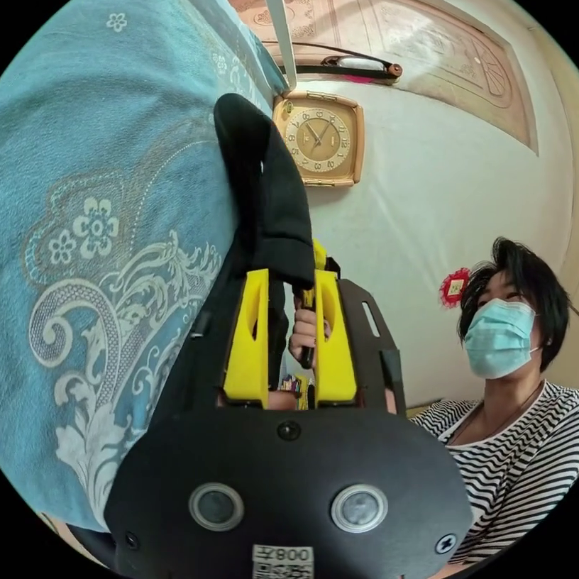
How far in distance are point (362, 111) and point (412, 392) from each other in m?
2.57

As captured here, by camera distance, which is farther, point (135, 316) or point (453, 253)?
point (453, 253)

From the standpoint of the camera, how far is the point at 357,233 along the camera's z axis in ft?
3.46

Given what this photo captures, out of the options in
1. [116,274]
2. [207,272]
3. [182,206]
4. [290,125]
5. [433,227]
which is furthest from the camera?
[433,227]

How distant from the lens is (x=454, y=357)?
1.54 metres

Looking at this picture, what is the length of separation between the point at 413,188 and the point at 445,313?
1018 millimetres

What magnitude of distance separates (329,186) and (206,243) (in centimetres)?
74.9

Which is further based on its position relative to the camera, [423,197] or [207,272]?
[423,197]

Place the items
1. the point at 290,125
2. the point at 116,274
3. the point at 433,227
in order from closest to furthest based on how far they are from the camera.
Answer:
the point at 116,274 < the point at 290,125 < the point at 433,227

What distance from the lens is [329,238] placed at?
1085mm

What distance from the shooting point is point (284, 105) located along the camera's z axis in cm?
63.8

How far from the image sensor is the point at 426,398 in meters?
1.92

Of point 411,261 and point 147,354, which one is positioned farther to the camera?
point 411,261

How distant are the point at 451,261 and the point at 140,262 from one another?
61.51 inches

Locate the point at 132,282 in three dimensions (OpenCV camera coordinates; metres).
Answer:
(-0.149, -0.006, 0.154)

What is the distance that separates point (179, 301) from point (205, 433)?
9.12 inches

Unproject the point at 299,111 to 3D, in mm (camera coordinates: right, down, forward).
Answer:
(47, -795, 673)

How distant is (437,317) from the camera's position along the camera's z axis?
1.31m

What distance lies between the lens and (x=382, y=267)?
3.769 ft

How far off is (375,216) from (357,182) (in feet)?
0.78

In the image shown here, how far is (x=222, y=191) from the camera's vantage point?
1.128 ft

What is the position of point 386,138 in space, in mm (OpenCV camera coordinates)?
(508, -779, 783)

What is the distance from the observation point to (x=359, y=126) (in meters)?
0.72
